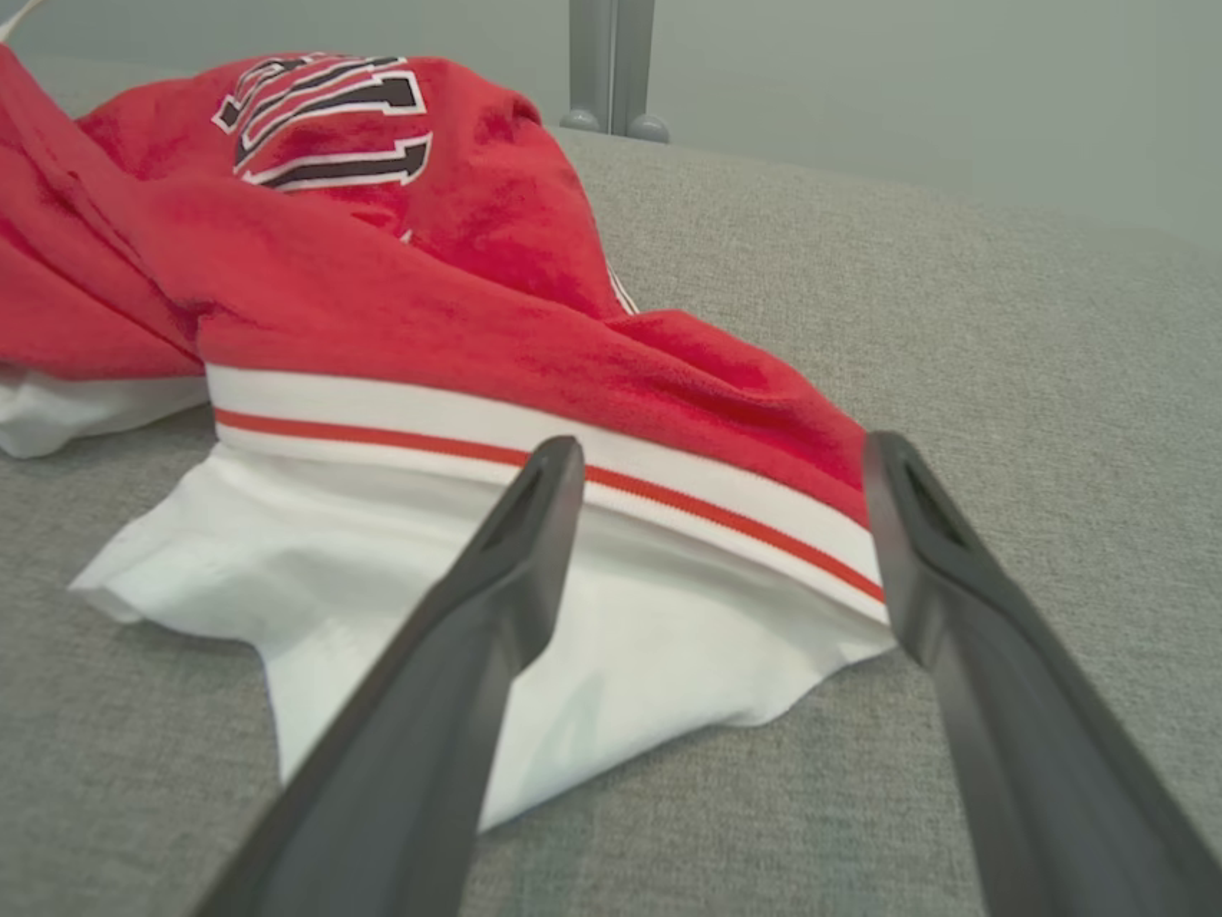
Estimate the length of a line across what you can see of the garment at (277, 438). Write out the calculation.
Physical span ≈ 15.1 cm
Edges: (133, 617), (537, 117)
Span in the image = √((537 - 133)² + (617 - 117)²) = 643 px
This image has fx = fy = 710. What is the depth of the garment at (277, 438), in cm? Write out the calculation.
Distance from the camera = focal length × physical span / span in the image = 710 × 15.1 / 643 = 16.7 cm
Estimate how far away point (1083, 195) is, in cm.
69.7
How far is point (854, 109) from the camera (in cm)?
64.2
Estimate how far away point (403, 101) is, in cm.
18.6
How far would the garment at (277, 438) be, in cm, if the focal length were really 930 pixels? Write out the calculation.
Distance from the camera = focal length × physical span / span in the image = 930 × 15.1 / 643 = 21.8 cm
